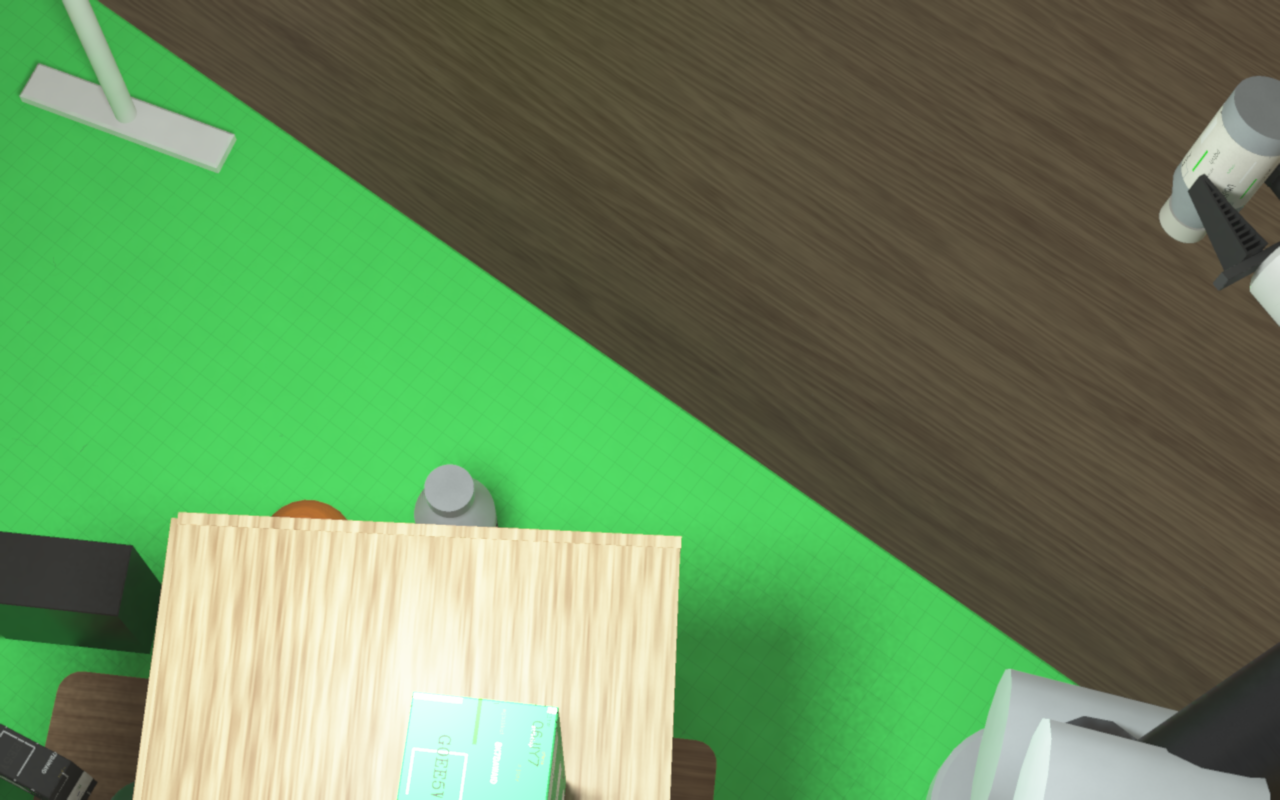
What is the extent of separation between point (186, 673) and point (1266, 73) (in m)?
1.73

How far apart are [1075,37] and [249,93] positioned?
972 mm

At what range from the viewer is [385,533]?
3.579 feet

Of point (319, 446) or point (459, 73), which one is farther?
point (459, 73)

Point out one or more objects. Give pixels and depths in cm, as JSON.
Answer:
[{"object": "box", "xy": [77, 593], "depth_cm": 126.5}]

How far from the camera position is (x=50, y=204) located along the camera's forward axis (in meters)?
1.47

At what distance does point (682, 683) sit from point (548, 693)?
0.30 meters

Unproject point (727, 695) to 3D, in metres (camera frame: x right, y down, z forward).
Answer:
(0.058, 0.196, 1.346)

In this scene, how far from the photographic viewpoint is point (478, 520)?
49.42 inches

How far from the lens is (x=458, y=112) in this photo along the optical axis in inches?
92.53

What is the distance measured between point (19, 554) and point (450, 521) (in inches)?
10.87

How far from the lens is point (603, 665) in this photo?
1.07 m

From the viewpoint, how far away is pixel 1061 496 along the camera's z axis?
219.0cm

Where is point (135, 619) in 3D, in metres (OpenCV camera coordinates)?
(-0.324, 0.141, 1.303)

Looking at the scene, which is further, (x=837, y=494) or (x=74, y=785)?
(x=837, y=494)

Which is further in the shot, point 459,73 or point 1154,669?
point 459,73

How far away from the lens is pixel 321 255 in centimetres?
145.8

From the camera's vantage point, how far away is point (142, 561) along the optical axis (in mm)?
1306
